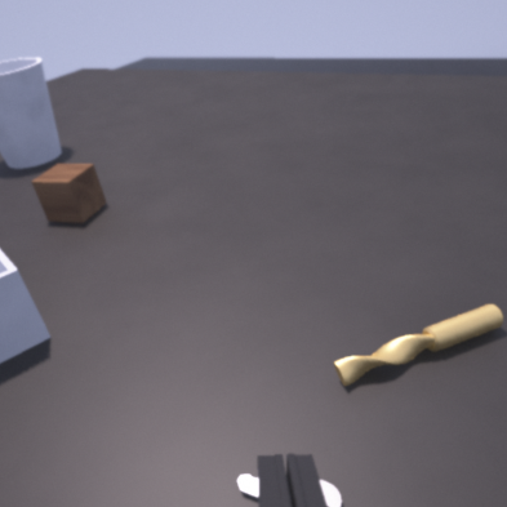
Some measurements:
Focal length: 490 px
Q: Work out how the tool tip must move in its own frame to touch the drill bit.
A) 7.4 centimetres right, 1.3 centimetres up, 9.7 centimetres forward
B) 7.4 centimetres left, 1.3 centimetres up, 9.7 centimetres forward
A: A
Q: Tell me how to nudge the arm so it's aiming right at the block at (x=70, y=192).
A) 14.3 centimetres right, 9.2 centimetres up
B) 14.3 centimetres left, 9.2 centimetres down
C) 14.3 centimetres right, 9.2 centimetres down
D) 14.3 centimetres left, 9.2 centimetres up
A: D
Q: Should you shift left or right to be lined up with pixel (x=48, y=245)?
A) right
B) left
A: B
